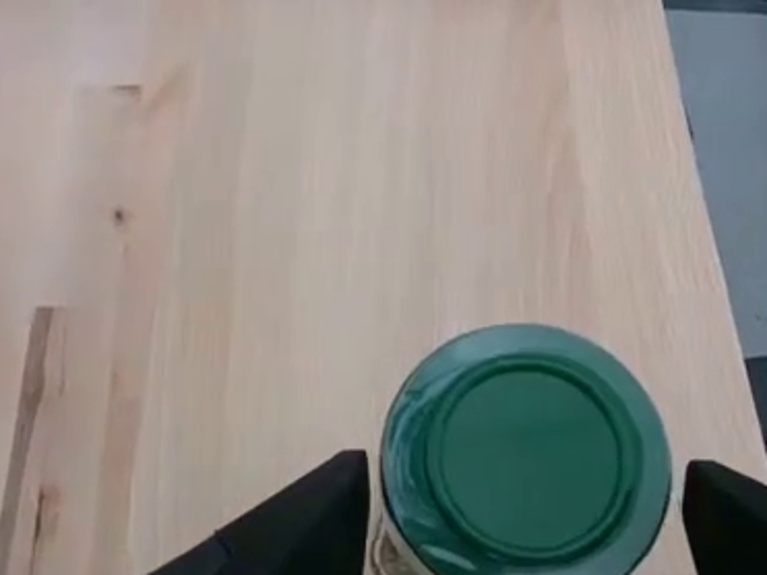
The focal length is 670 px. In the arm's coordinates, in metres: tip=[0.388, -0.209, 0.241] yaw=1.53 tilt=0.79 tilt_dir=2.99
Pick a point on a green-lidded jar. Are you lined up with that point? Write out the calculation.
Green-lidded jar: pixel (528, 460)
Spot straight below the gripper: (532, 485)
Gap right in the image ≈ -0.002 m
Gap up in the image ≈ 0.002 m
Image right, in the arm's axes = (cos(yaw), sin(yaw)) = (cos(1.53), sin(1.53)) = (0.041, 0.999)
Image up, in the arm's axes = (-sin(yaw), cos(yaw)) = (-0.999, 0.041)
Move = gap right · image right + gap up · image up = -0.002 · (0.041, 0.999) + 0.002 · (-0.999, 0.041) = (-0.002, -0.002) m
Target = tip + move = (0.388, -0.209) + (-0.002, -0.002) = (0.386, -0.211) m
Length of the move = √((-0.002)² + (-0.002)²) = 0.003 m
Lined up (within 0.02 m)? 0.003 < 0.02, so yes
